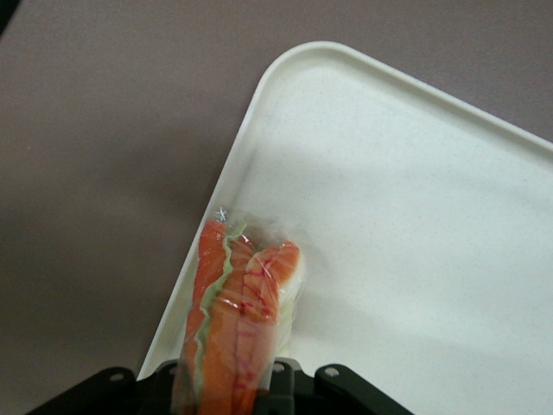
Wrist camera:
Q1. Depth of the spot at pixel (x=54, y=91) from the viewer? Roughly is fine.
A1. Maybe 8in.

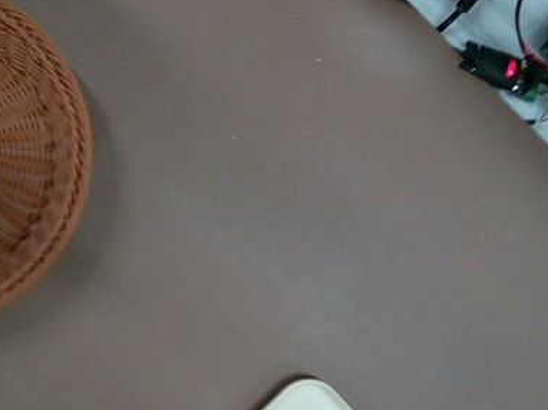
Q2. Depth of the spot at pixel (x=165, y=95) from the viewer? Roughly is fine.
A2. Maybe 20in.

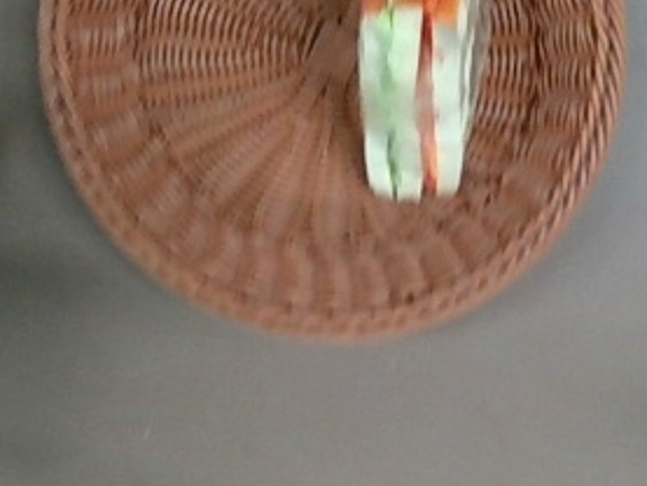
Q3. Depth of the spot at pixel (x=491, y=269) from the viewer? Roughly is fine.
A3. Maybe 19in.

